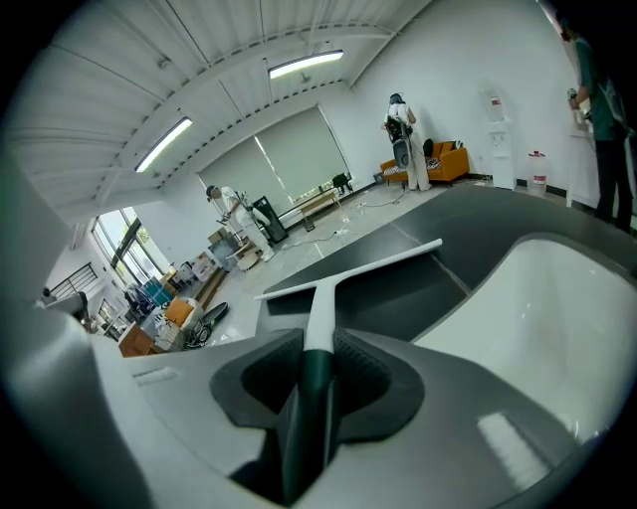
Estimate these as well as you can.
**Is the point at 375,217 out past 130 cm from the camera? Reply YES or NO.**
YES.

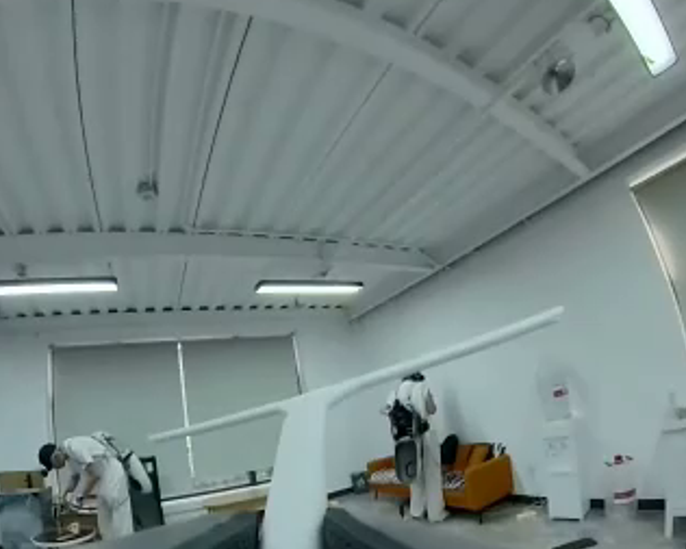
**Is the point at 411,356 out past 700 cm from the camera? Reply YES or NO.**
NO.

